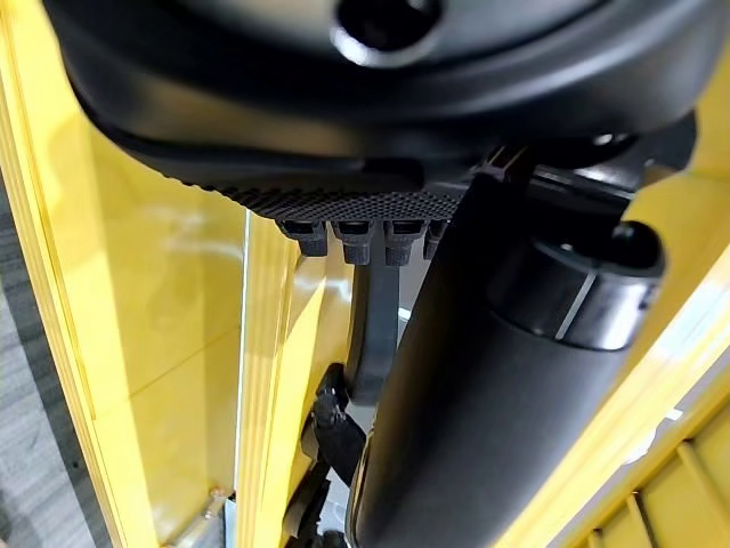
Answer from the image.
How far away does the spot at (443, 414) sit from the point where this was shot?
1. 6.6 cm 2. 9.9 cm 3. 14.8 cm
1

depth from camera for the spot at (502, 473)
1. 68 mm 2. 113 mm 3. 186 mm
1

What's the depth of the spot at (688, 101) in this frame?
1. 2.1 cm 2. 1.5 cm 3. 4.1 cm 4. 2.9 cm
3

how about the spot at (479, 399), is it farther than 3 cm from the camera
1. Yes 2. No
1

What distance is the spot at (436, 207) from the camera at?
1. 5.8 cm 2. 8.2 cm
2

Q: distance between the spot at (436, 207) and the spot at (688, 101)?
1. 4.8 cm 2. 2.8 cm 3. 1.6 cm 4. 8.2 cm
1

